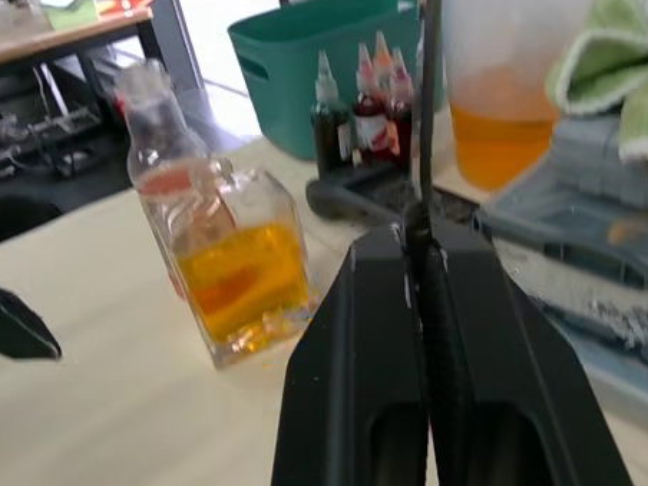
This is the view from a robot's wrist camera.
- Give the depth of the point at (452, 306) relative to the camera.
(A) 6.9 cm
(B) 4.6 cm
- A
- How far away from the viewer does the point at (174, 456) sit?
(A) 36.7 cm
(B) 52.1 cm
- A
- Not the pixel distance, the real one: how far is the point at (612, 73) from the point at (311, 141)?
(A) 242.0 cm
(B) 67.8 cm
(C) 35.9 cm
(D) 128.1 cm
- C
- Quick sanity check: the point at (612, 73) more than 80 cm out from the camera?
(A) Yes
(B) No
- B
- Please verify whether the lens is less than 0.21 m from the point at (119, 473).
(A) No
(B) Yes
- A
